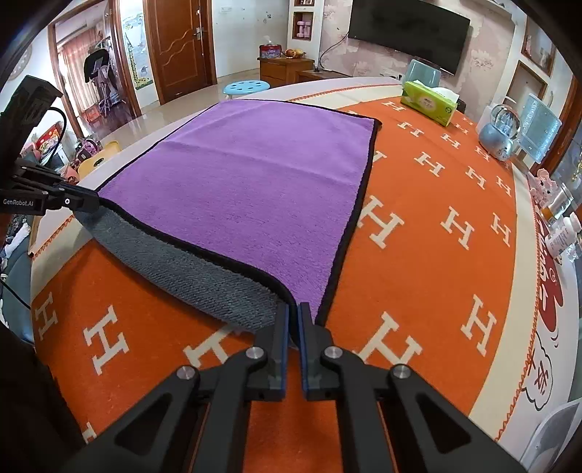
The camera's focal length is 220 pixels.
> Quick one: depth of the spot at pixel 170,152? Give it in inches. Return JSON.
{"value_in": 9.5}
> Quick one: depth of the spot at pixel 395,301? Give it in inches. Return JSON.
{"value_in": 6.2}
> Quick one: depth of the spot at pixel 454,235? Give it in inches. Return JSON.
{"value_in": 7.8}
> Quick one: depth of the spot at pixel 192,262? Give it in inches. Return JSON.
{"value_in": 5.9}
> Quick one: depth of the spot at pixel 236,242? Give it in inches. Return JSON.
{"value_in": 6.9}
